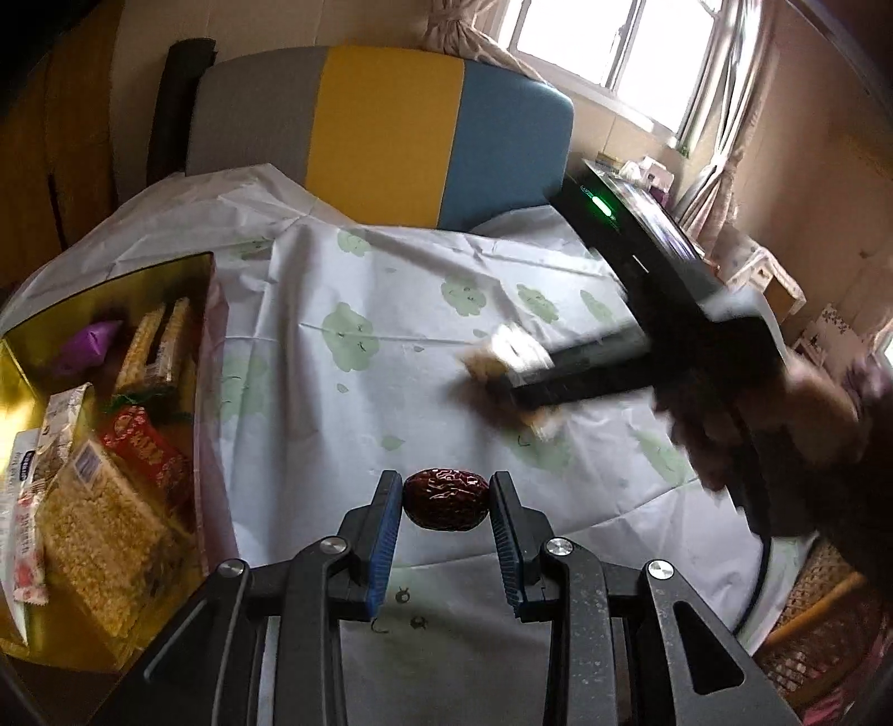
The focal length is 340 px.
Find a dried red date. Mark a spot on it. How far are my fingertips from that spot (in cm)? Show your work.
Where the fingertips would meet: at (443, 478), depth ≈ 13.1 cm
Dried red date: at (445, 498), depth ≈ 11.3 cm
Forward = object depth - fingertip depth = 11.3 - 13.1 = -1.8 cm
Right of the fingertips ≈ 0.1 cm
Down from the fingertips ≈ 0.2 cm
Total distance = sqrt(forward^2 + right^2 + down^2) = sqrt((-1.8)^2 + 0.1^2 + 0.2^2) = 1.8 cm
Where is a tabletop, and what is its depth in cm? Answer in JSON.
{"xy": [391, 313], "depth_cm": 27.9}
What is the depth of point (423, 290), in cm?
31.5
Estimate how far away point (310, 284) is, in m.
0.267
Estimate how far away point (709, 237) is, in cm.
118.4
